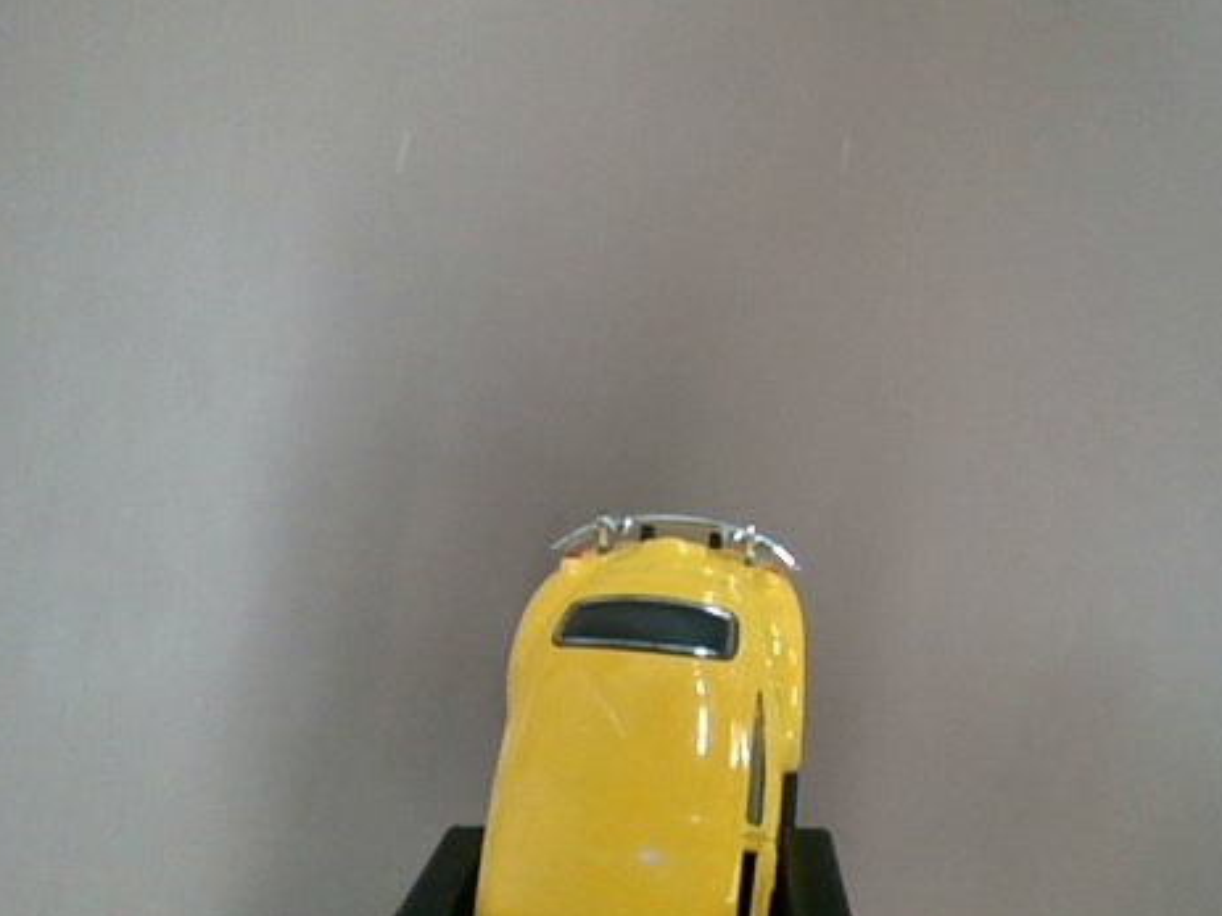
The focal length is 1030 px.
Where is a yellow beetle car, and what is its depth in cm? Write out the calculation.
Location: (653, 729)
Endpoints: (490, 811), (777, 833)
Apparent span = √((777 − 490)² + (833 − 811)²) = 288 px
Actual span ≈ 3.9 cm
Distance from the camera = focal length × actual span / apparent span = 1030 × 3.9 / 288 = 13.9 cm
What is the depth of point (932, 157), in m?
0.42
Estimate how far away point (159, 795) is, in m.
0.33
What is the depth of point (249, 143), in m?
0.33
